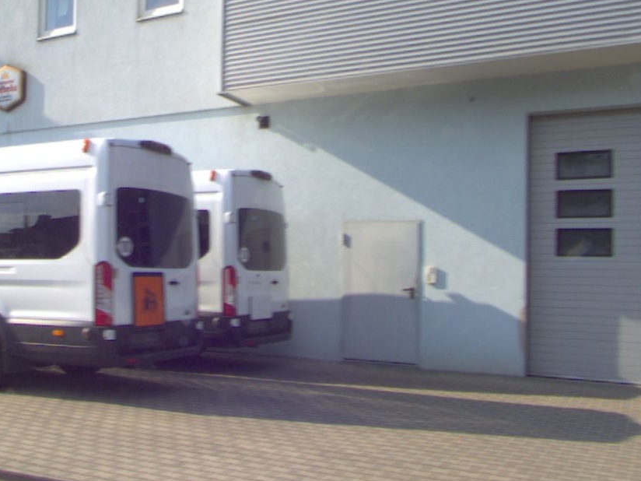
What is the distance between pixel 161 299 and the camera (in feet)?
26.9

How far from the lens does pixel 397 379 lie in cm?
1069

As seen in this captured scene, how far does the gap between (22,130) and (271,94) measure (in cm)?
578

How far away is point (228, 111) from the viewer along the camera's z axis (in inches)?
511

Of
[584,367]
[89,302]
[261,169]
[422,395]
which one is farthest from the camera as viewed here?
[261,169]

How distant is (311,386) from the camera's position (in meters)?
9.67

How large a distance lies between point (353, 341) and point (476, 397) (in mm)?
2940

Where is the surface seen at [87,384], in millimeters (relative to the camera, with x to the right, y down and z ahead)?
(-2770, 1669, 8806)

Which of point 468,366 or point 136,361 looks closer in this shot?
point 136,361

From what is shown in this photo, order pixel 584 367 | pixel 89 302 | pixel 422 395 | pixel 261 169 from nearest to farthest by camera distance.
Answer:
pixel 89 302 < pixel 422 395 < pixel 584 367 < pixel 261 169

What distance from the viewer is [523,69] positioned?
10945 mm

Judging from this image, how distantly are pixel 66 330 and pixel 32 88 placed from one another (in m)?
8.55

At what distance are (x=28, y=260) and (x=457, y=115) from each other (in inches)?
258

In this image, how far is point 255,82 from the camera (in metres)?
11.6

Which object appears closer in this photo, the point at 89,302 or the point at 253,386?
the point at 89,302

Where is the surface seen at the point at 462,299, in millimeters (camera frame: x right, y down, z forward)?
(1936, 805, 11463)

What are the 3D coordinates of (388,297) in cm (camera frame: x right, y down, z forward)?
(96, 82, 1180)

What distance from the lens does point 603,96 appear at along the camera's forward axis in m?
11.0

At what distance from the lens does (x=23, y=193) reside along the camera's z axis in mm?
7945

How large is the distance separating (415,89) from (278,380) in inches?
185

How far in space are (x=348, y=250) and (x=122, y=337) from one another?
5.09 metres

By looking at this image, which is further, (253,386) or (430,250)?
(430,250)

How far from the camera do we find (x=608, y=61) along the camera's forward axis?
10591 mm
